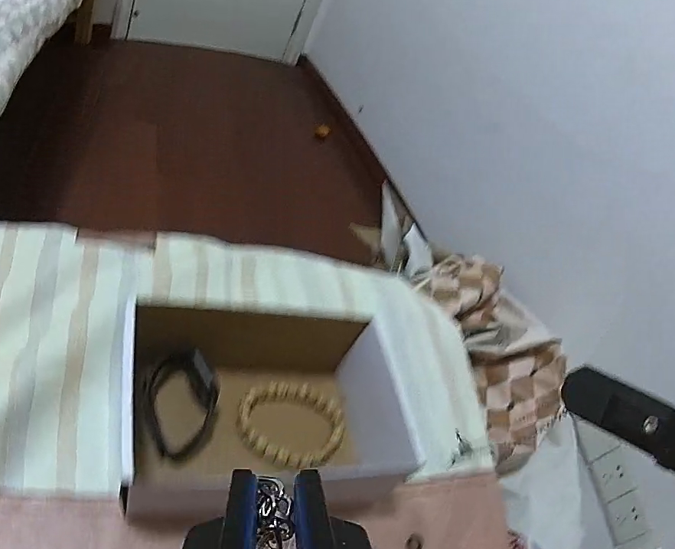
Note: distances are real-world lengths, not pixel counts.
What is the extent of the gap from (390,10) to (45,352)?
5.693ft

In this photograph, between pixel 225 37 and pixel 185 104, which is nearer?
pixel 185 104

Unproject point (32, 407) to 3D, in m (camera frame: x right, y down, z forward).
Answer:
(-0.195, 0.080, 0.246)

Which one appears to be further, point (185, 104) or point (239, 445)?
point (185, 104)

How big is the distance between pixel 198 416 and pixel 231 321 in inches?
2.85

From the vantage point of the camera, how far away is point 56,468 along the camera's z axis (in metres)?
0.236

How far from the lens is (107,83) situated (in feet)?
5.002

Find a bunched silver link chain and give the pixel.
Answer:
[271, 518]

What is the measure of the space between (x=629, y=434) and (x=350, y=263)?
3.817 feet

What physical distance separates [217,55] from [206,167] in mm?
1066

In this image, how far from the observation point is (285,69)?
223.1 cm

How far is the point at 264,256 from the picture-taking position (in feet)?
1.488

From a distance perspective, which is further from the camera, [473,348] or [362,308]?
[473,348]

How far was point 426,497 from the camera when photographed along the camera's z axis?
339mm

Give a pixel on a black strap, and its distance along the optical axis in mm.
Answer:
[181,403], 308 mm

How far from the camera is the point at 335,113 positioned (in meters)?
1.923

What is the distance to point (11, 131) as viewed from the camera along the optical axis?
1.131 meters

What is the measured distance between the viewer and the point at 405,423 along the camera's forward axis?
0.293m

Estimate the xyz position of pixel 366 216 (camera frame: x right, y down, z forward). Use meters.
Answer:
(0.093, -0.186, 1.495)
